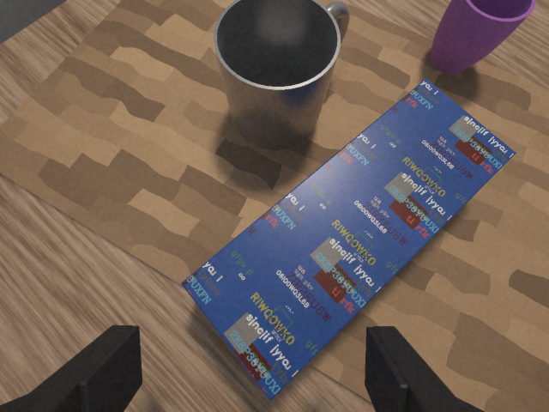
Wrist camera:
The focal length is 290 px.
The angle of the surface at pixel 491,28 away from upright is 1 degree.
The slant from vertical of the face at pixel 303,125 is 1 degree.
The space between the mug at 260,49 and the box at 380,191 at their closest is 32 mm.
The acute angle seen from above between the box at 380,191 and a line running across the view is 41 degrees.
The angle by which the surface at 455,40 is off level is 85 degrees.
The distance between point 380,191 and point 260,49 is 134 mm.
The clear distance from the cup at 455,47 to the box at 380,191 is 55 mm.
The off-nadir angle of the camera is 17 degrees.
